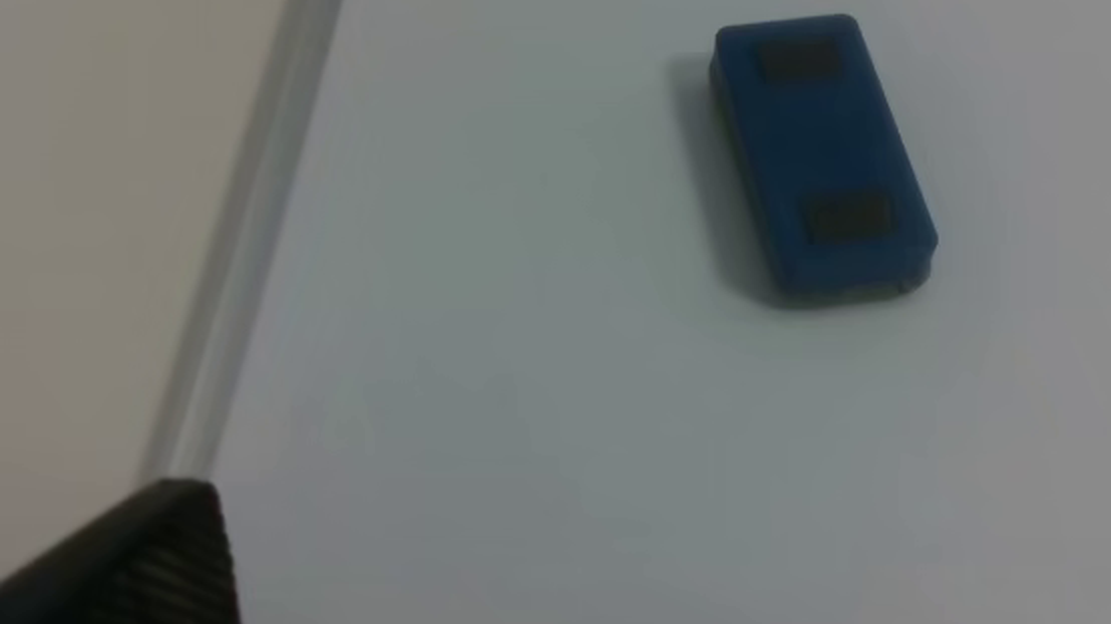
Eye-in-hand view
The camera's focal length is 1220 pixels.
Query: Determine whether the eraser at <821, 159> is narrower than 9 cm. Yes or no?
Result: yes
